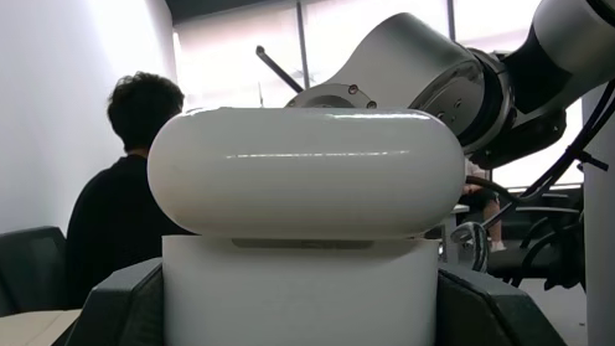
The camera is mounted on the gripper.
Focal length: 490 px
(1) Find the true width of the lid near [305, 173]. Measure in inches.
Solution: 0.9
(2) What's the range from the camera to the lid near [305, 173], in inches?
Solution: 3.0
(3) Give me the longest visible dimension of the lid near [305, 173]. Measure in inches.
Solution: 2.1
